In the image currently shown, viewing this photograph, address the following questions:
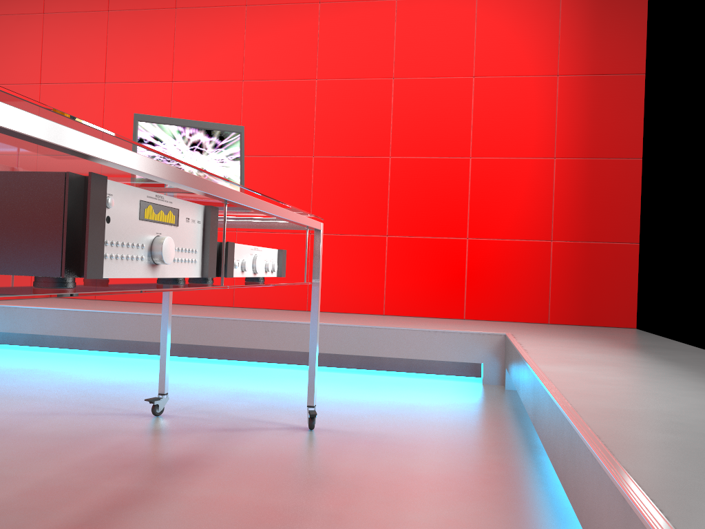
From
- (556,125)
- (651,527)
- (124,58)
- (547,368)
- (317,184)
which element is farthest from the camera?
(124,58)

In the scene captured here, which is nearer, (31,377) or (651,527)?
(651,527)

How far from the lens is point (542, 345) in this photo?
8.15ft

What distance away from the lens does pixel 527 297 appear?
3694 mm

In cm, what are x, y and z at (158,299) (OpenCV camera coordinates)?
(-131, 23, 412)

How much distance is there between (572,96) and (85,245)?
3.46 meters

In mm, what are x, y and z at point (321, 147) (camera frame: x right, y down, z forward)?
(-202, -752, 3936)

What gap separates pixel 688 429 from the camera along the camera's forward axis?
1144 millimetres

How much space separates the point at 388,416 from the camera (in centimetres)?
221

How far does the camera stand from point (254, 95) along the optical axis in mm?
4022

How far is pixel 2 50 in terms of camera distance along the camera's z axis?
14.3ft

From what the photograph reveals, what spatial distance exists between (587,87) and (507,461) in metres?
2.69

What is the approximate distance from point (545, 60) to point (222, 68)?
207cm

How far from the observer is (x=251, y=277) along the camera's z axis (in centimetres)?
167

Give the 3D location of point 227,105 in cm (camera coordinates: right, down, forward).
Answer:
(-83, -105, 405)

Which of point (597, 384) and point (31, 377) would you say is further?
point (31, 377)

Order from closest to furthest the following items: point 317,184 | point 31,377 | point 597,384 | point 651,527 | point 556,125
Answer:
point 651,527
point 597,384
point 31,377
point 556,125
point 317,184

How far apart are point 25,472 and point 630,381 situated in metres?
1.58

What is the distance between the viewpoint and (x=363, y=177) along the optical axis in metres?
3.89

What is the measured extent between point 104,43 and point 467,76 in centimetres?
250

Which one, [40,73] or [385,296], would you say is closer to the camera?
[385,296]

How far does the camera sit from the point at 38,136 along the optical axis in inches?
26.1

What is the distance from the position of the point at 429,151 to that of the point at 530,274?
974 mm
